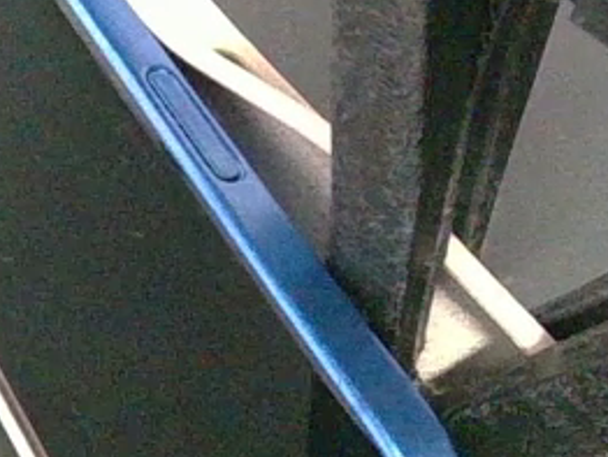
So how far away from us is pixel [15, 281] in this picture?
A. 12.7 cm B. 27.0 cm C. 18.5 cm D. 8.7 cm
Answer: A
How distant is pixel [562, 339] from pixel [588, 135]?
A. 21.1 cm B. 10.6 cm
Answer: B
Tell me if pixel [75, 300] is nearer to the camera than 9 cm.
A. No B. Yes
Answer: A
